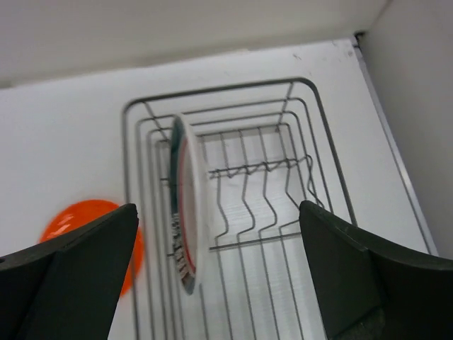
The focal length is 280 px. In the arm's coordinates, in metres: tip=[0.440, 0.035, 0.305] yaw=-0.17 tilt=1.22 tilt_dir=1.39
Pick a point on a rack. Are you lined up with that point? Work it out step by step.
Rack: at (266, 145)
Where the gripper would land if lowered straight down: (225, 249)
Offset right in the image ~ 0.069 m
Offset up in the image ~ 0.161 m
Image right, in the arm's axes = (cos(yaw), sin(yaw)) = (cos(-0.17), sin(-0.17)) = (0.986, -0.169)
Image up, in the arm's axes = (-sin(yaw), cos(yaw)) = (0.169, 0.986)
Move = offset right * image right + offset up * image up = 0.069 * (0.986, -0.169) + 0.161 * (0.169, 0.986) = (0.095, 0.147) m
New position = tip + move = (0.440, 0.035) + (0.095, 0.147) = (0.535, 0.182) m
Length of the move = sqrt(0.095**2 + 0.147**2) = 0.175 m
Lined up (within 0.02 m)? 0.175 >= 0.02, so no
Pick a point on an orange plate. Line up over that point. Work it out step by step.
Orange plate: at (79, 214)
Where the gripper would land if lowered straight down: (225, 249)
Offset right in the image ~ -0.214 m
Offset up in the image ~ 0.052 m
Image right, in the arm's axes = (cos(yaw), sin(yaw)) = (cos(-0.17), sin(-0.17)) = (0.986, -0.169)
Image up, in the arm's axes = (-sin(yaw), cos(yaw)) = (0.169, 0.986)
Move = offset right * image right + offset up * image up = -0.214 * (0.986, -0.169) + 0.052 * (0.169, 0.986) = (-0.202, 0.087) m
New position = tip + move = (0.440, 0.035) + (-0.202, 0.087) = (0.238, 0.122) m
Length of the move = sqrt((-0.202)**2 + 0.087**2) = 0.220 m
Lined up before moving (within 0.02 m)? 0.220 >= 0.02, so no
